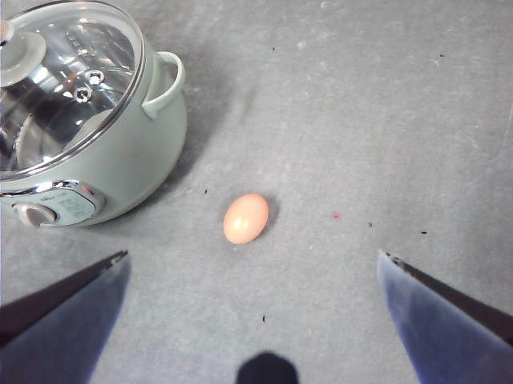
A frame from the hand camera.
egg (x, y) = (245,218)
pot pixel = (96,160)
